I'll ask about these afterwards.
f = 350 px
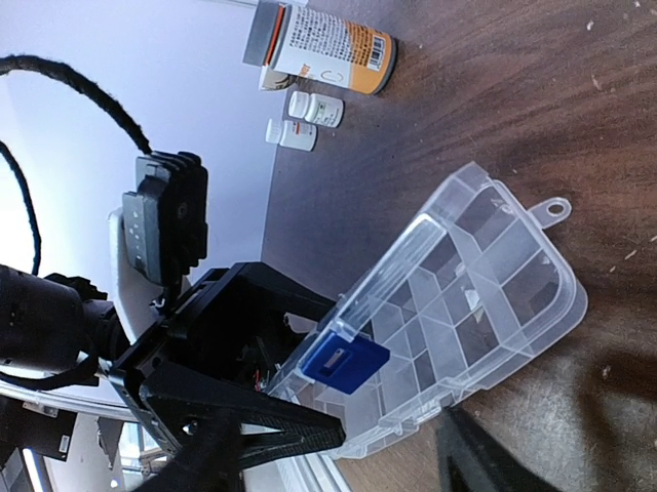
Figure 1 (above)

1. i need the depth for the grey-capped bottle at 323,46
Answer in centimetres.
Somewhere near 21.4 centimetres.
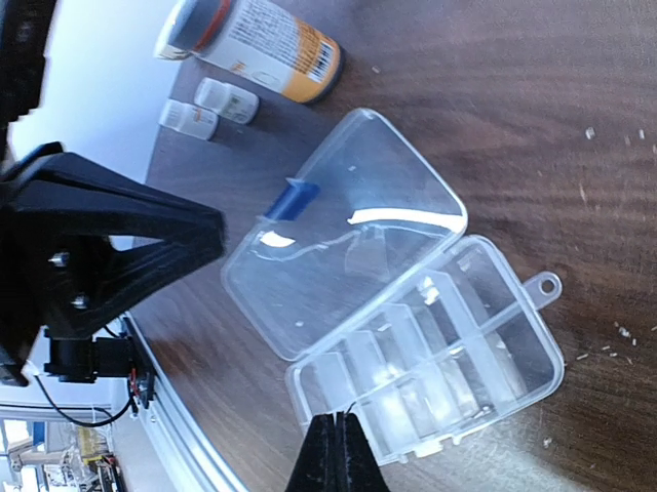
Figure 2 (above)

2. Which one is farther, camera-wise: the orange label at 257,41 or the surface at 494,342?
The farther one is the orange label at 257,41.
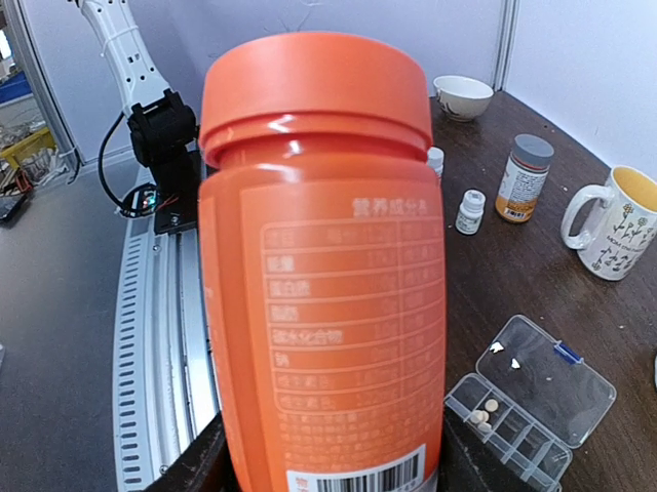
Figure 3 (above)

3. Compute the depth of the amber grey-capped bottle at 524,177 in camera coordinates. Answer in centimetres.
36.7 centimetres from the camera.
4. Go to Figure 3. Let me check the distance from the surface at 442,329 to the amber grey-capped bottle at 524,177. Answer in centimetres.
Roughly 37.5 centimetres in a straight line.
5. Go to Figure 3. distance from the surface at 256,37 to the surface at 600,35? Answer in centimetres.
About 67.1 centimetres, straight-line.
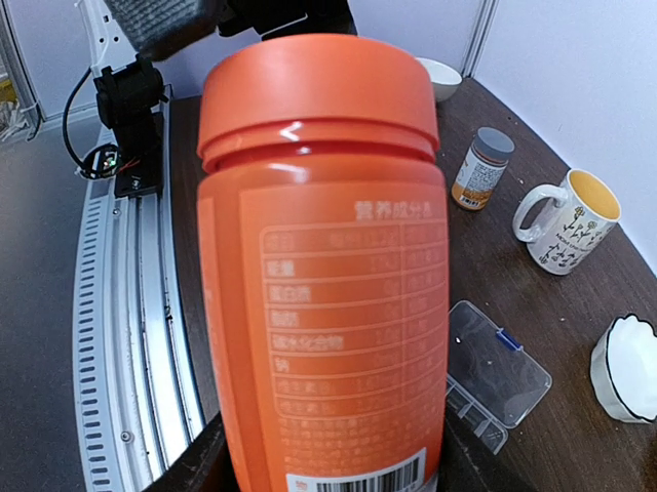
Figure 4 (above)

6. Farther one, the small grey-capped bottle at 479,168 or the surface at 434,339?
My answer is the small grey-capped bottle at 479,168.
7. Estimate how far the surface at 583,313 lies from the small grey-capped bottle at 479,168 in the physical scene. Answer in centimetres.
Approximately 23.8 centimetres.
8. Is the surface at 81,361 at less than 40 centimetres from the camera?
yes
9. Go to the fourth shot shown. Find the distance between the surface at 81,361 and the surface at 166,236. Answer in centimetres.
I get 17.5 centimetres.
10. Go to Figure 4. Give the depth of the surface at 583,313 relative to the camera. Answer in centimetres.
Maybe 37.1 centimetres.
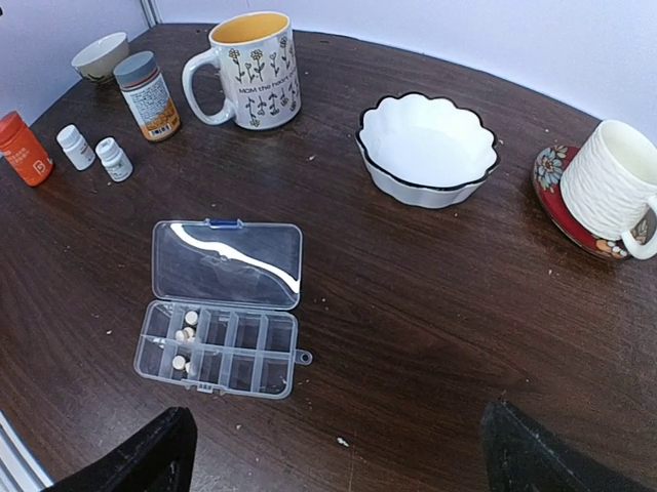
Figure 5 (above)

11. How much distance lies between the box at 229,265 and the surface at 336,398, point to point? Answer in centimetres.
13.2 centimetres or so.
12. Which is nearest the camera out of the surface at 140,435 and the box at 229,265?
Closer: the surface at 140,435
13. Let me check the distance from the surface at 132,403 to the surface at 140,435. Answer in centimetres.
The distance is about 21.5 centimetres.
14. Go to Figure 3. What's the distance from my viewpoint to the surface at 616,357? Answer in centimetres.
I'd say 27.5 centimetres.
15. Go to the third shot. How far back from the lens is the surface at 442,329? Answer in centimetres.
The camera is 6.7 centimetres from the surface at 442,329.
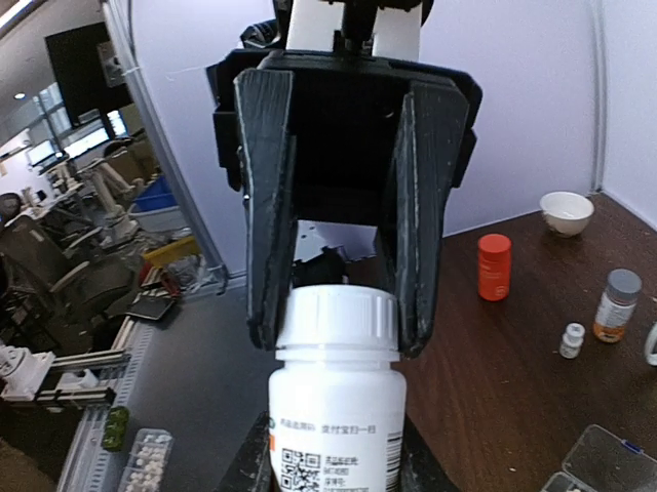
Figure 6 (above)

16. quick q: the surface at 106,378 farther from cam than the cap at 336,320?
yes
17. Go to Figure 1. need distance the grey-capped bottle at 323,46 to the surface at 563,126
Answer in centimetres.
Around 17.1 centimetres.
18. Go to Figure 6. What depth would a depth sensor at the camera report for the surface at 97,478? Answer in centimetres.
The surface at 97,478 sits about 40.5 centimetres away.
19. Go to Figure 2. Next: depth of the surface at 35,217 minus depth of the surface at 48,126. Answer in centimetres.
Something like -38.6 centimetres.
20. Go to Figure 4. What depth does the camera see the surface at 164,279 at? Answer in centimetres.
Maybe 34.3 centimetres.
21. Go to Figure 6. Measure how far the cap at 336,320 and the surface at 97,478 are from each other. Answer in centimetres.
About 65.4 centimetres.
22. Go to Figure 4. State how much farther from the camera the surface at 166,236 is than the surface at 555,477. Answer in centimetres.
Estimated 13.1 centimetres.
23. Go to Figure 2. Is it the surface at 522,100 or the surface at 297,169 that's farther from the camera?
The surface at 297,169 is the more distant one.
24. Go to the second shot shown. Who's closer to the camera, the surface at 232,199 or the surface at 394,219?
The surface at 394,219.
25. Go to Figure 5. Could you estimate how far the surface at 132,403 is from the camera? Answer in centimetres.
Close to 23.3 centimetres.
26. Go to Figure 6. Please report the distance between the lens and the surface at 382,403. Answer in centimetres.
Roughly 6.4 centimetres.
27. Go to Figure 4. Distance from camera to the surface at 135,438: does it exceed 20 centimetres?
yes
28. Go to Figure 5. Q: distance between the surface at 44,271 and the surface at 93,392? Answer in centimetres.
Somewhere around 16.6 centimetres.
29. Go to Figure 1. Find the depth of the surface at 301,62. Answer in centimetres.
Around 22.1 centimetres.
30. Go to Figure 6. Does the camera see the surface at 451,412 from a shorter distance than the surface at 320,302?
no
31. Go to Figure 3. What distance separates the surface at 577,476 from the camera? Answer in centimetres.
Approximately 20.4 centimetres.
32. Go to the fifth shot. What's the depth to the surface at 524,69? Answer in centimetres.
The depth is 44.5 centimetres.
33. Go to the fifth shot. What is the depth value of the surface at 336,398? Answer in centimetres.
Roughly 23.7 centimetres.
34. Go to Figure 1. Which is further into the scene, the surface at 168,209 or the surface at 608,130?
The surface at 168,209 lies farther out.
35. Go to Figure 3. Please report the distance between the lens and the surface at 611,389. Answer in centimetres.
Roughly 21.5 centimetres from the viewpoint.
